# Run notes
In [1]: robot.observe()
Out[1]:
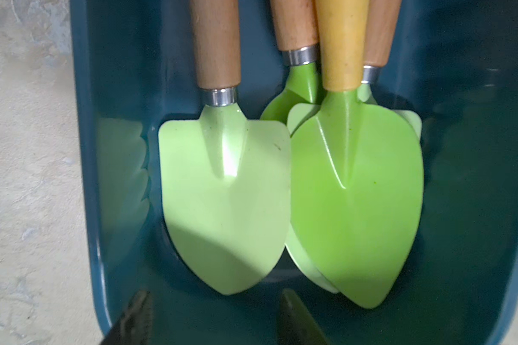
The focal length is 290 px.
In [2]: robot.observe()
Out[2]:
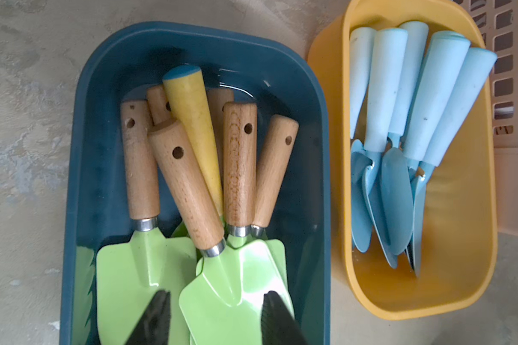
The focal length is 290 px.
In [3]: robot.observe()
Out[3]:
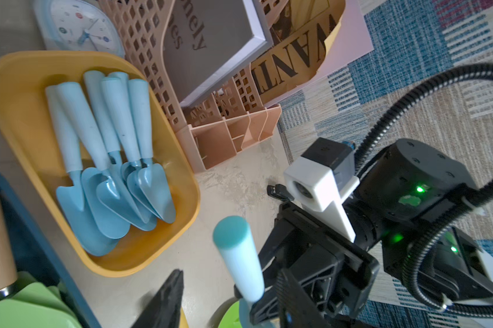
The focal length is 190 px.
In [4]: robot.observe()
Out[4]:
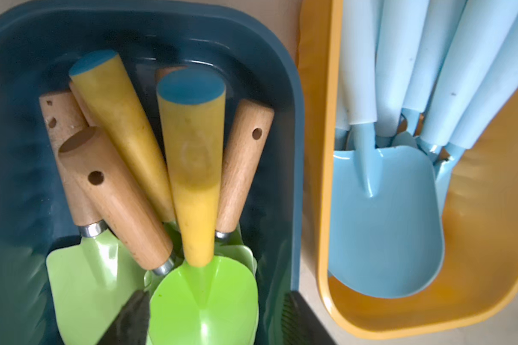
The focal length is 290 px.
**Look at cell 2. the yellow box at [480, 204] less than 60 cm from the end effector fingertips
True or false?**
true

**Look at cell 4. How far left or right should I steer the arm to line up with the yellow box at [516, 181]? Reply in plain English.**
20.7 cm to the right or so.

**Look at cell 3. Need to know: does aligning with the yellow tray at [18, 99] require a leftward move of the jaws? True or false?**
true

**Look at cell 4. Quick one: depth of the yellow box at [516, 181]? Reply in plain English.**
The depth is 20.1 cm.

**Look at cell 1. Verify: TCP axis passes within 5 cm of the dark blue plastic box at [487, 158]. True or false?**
false

